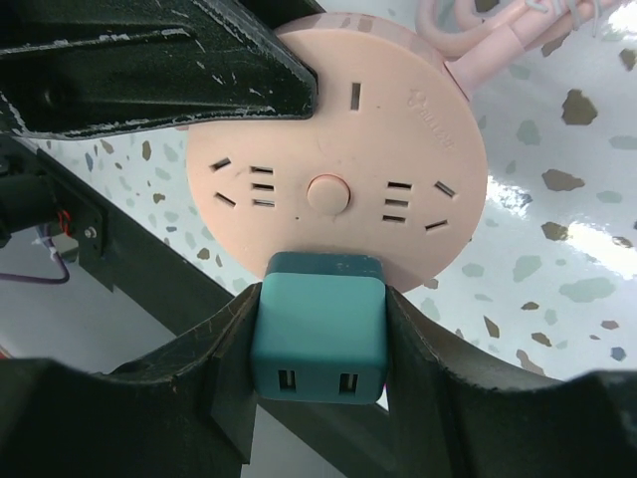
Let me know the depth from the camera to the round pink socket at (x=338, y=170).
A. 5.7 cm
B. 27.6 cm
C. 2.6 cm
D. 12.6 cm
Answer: D
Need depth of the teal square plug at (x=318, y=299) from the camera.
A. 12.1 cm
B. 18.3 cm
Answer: A
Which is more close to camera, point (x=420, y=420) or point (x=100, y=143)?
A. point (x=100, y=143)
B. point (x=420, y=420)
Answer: B
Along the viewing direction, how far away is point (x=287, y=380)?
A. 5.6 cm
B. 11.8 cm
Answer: B
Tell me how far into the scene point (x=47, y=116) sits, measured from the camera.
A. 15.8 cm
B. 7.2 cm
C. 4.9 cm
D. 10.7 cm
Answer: D
